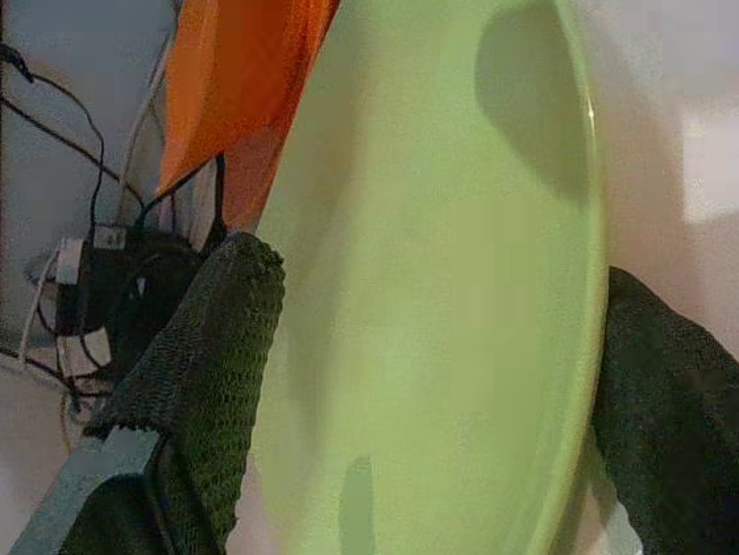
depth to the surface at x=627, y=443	0.077 m
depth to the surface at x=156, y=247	0.525 m
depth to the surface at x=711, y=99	0.094 m
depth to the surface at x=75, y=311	0.524 m
